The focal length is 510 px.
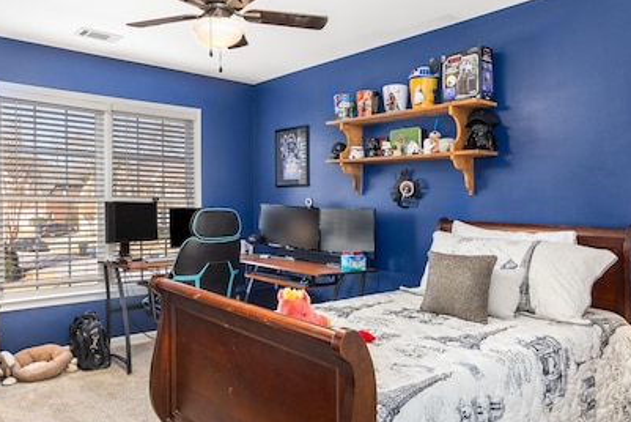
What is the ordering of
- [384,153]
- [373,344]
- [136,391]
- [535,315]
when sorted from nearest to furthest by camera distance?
[373,344], [535,315], [136,391], [384,153]

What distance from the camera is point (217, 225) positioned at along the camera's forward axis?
12.1 ft

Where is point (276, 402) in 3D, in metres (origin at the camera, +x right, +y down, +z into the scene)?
(-0.13, 0.62, 1.68)

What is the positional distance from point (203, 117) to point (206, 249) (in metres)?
1.83

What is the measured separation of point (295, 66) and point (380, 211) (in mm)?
1649

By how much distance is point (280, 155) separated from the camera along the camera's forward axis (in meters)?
5.12

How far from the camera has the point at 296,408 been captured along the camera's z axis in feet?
5.28

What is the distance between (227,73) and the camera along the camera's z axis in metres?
4.96

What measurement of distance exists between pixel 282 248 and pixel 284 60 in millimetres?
1775

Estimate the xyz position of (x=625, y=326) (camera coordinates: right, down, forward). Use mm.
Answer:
(1564, 581, 2820)

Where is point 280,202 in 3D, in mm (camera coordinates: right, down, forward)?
(-367, -93, 5187)

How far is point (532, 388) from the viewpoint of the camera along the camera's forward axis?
211 centimetres

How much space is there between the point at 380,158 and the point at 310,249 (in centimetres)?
107

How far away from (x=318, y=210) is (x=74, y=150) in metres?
2.18

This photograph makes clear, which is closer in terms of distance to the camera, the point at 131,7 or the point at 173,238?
the point at 131,7

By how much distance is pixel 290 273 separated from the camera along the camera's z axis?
416 centimetres

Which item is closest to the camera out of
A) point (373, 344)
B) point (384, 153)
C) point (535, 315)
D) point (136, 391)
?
point (373, 344)

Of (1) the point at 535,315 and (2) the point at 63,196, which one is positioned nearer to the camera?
(1) the point at 535,315

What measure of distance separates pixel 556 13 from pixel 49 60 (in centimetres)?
370

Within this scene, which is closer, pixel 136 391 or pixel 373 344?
pixel 373 344

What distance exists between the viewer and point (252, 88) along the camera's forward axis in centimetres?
545

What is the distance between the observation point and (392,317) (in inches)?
103

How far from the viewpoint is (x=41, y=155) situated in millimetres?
3947
